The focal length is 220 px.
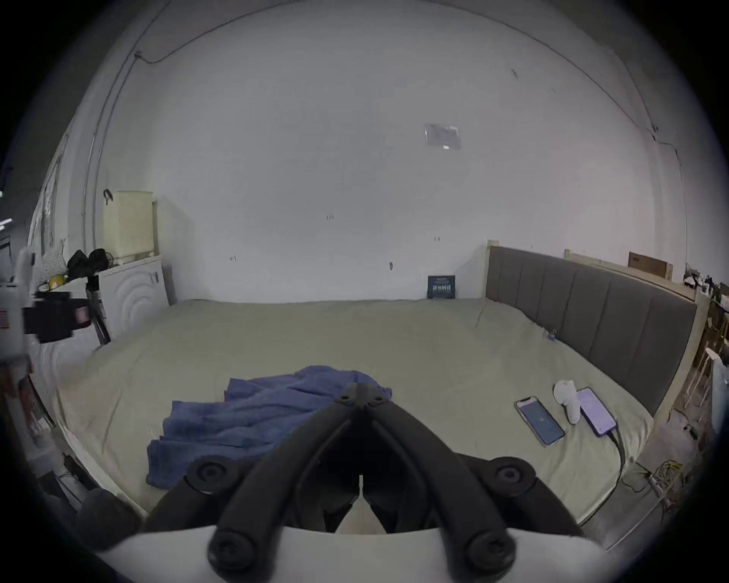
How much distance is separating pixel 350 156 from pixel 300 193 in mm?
349

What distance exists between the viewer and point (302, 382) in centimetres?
46.8

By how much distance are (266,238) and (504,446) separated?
4.471 ft

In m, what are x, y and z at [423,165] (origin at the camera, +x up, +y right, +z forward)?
(0.721, 0.336, 1.070)

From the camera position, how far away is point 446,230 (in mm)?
1169

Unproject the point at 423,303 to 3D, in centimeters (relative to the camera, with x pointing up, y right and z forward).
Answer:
(-5.9, 31.3, 111.5)

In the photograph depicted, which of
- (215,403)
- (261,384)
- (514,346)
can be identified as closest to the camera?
(215,403)

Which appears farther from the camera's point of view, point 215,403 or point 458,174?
point 458,174

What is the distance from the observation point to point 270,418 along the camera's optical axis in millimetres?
362

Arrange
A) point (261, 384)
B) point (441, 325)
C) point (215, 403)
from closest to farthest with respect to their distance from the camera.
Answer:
point (215, 403), point (261, 384), point (441, 325)

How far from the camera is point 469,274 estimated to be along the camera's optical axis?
123.6 centimetres

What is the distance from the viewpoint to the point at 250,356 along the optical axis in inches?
23.94

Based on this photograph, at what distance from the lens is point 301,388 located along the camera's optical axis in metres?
0.443

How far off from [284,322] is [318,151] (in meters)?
0.939

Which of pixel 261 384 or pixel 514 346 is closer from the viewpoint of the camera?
pixel 261 384

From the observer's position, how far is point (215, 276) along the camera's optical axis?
121.0cm

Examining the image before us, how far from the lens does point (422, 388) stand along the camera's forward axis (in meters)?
0.485

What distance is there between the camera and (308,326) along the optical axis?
0.860m

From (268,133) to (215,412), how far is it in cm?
139.7

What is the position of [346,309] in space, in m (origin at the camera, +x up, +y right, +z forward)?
(-0.088, -0.092, 1.054)

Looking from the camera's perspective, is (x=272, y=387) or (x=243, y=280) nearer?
(x=272, y=387)

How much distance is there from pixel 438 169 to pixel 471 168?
223mm

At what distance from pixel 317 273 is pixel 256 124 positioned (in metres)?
1.041
